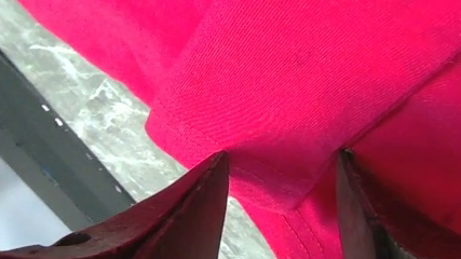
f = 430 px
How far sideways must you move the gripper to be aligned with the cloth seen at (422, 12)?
right: 34mm
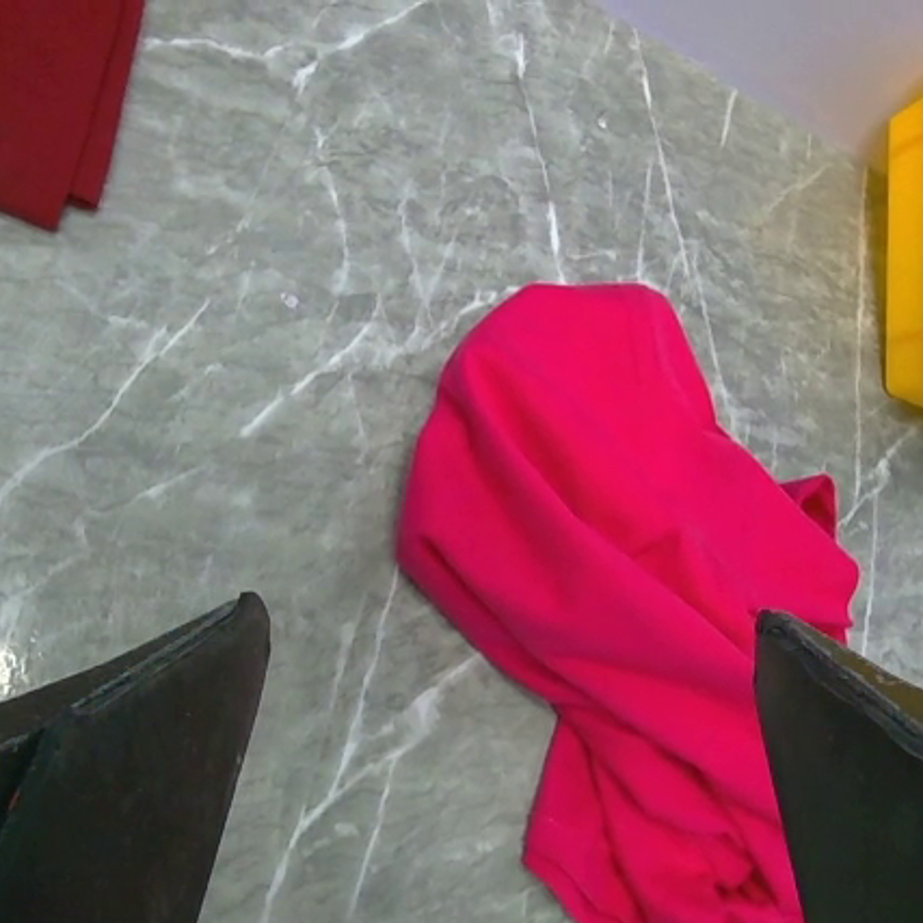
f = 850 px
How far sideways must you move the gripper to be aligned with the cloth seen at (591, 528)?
right: 24mm
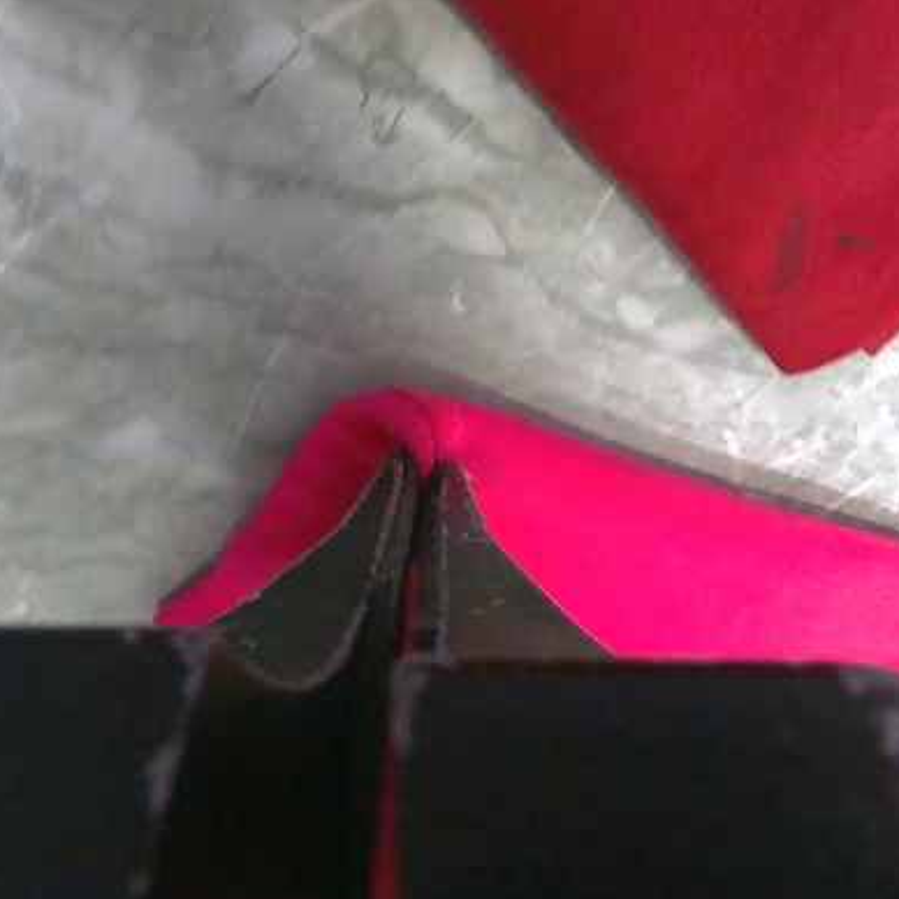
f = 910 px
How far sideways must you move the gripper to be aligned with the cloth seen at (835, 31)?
right: 59mm
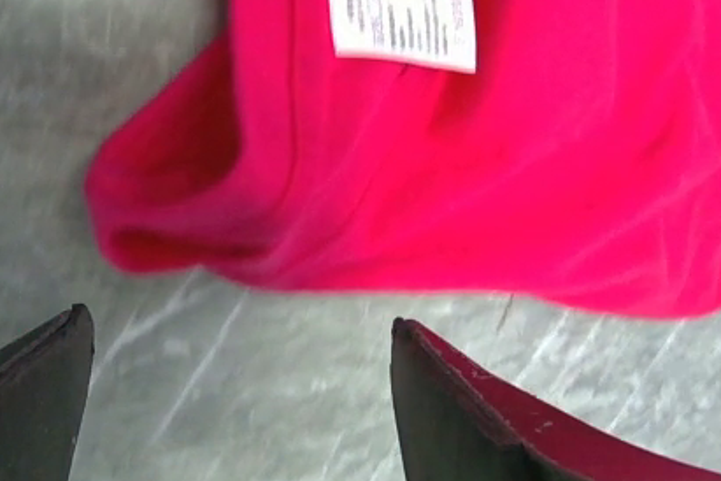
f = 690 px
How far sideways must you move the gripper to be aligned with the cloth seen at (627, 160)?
right: 138mm
